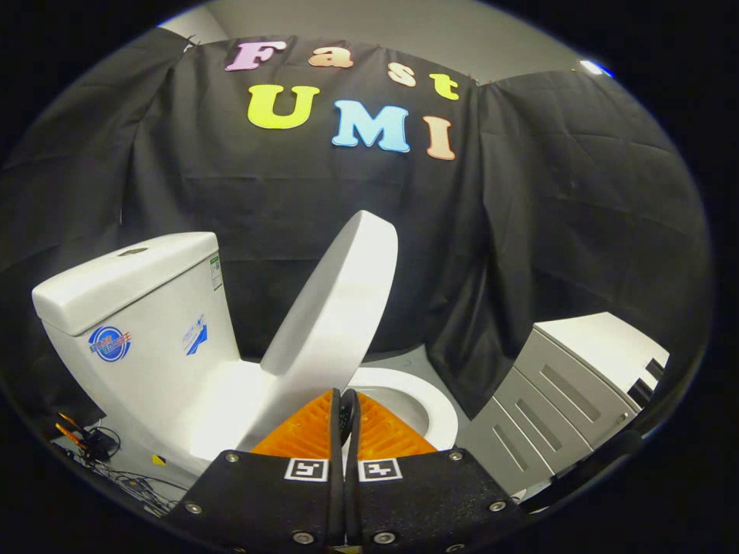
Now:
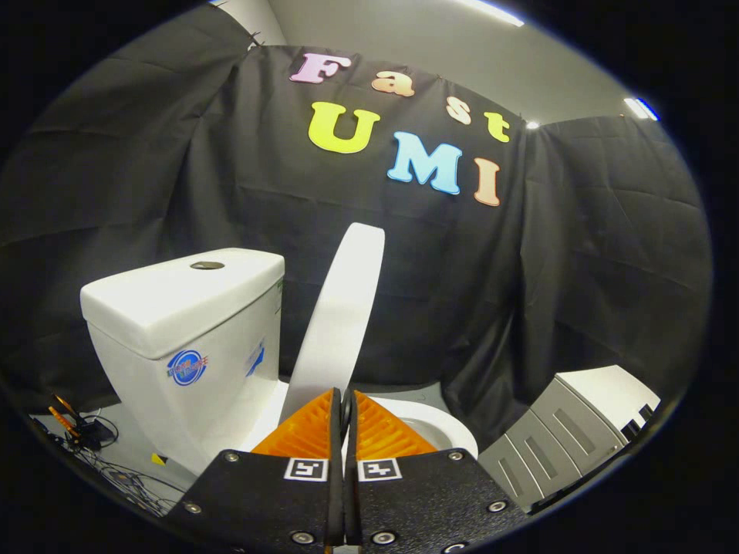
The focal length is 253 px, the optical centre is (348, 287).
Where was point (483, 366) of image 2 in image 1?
[464, 323]
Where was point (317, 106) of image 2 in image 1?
[254, 89]
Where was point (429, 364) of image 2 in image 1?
[409, 326]
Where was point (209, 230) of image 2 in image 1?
[162, 225]
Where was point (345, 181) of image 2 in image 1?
[288, 155]
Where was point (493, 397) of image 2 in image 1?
[481, 356]
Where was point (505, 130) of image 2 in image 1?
[454, 89]
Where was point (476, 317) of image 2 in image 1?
[448, 274]
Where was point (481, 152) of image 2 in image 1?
[429, 110]
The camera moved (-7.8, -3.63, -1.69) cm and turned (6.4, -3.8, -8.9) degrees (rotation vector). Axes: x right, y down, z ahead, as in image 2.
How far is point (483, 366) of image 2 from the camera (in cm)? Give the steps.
In image 1: (464, 323)
Lens distortion: too large to triangulate
Estimated depth ≈ 105.1 cm
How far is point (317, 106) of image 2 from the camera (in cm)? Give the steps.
In image 1: (254, 89)
Lens distortion: too large to triangulate
Estimated depth ≈ 88.5 cm
